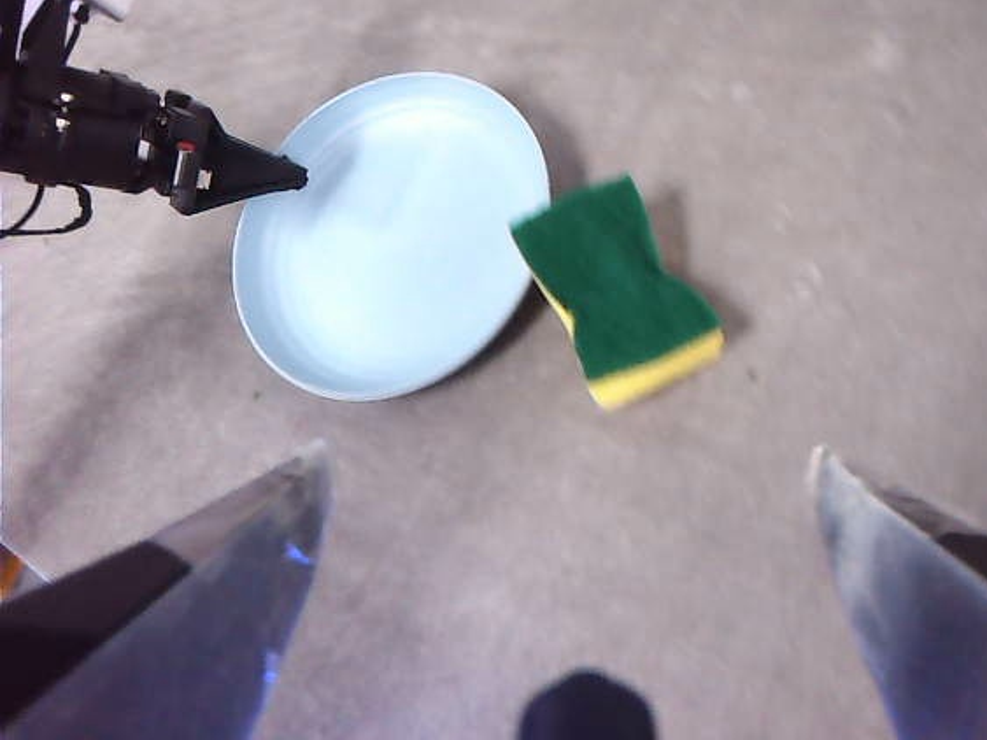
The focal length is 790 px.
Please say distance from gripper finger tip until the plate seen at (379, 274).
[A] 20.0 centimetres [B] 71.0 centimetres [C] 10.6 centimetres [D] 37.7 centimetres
D
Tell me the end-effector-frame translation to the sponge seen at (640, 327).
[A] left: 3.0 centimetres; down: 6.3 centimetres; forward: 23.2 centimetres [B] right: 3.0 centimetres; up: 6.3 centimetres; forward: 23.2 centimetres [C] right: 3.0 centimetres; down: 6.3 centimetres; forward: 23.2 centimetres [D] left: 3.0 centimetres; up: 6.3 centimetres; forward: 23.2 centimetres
C
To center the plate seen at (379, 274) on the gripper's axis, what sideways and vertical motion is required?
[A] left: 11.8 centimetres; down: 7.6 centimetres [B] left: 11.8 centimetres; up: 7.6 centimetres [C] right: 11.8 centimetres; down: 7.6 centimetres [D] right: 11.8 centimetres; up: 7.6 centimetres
A
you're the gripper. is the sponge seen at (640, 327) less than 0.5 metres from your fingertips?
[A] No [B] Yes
B
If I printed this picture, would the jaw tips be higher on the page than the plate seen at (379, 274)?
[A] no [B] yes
A
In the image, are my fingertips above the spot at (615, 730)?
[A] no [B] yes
B
